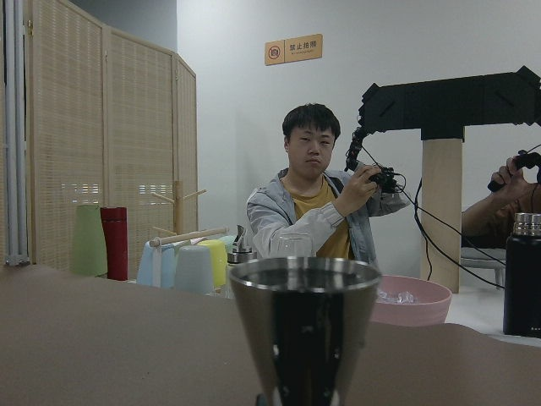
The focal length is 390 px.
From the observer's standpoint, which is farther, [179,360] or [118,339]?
[118,339]

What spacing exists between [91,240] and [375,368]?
0.652 meters

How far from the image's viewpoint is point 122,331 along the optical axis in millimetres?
472

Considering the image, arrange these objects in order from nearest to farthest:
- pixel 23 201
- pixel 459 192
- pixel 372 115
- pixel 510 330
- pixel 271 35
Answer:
pixel 510 330 → pixel 23 201 → pixel 459 192 → pixel 372 115 → pixel 271 35

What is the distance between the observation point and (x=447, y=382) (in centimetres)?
34.5

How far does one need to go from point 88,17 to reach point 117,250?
3.667 feet

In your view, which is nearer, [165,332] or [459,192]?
[165,332]

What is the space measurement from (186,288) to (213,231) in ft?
0.637

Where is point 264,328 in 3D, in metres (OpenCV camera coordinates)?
(-0.003, 0.052, 0.164)

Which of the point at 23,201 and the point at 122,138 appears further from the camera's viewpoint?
the point at 122,138

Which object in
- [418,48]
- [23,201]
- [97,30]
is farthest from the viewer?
[418,48]

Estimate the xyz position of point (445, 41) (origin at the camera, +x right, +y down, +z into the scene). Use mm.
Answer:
(978, -913, 2192)

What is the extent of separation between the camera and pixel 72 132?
1462 millimetres

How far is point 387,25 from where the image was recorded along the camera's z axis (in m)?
2.308

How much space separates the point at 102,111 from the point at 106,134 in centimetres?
9.6

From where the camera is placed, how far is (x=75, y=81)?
4.845 feet

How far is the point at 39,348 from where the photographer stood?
1.382 ft

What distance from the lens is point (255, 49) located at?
265.6 cm

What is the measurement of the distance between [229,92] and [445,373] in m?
2.610

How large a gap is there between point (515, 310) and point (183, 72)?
74.85 inches

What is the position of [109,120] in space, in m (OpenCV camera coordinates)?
(-0.678, -0.356, 1.651)

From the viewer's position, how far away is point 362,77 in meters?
2.384

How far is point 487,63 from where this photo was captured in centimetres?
211.7
